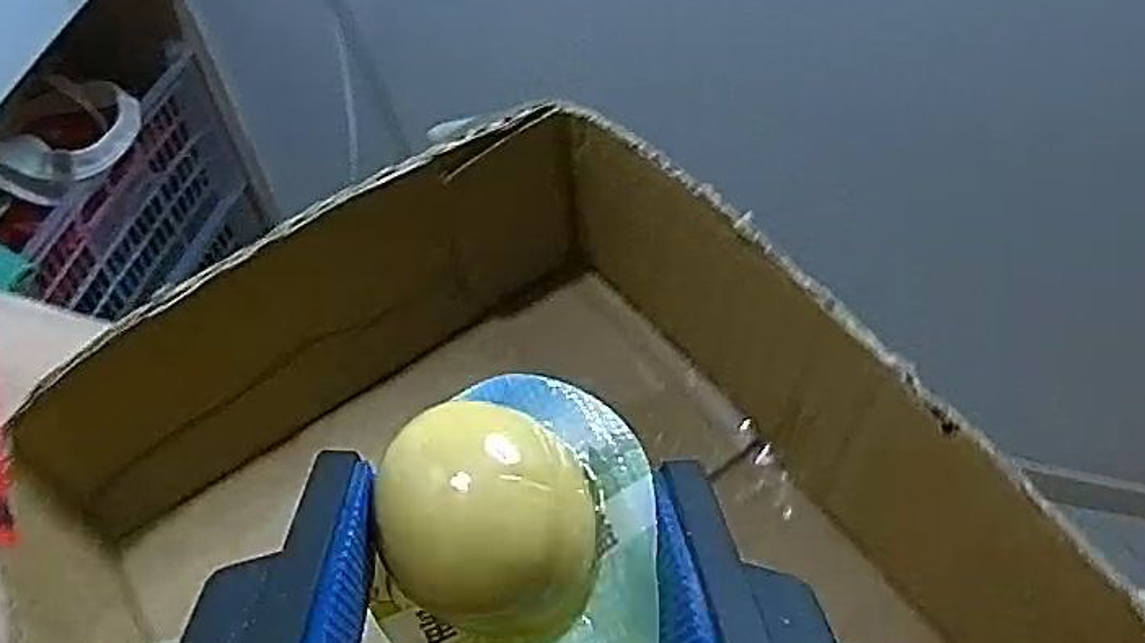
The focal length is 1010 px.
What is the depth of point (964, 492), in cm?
17.9
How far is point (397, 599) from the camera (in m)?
0.117
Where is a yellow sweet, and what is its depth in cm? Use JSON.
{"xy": [486, 523], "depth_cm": 10.9}
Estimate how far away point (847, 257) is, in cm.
72.3
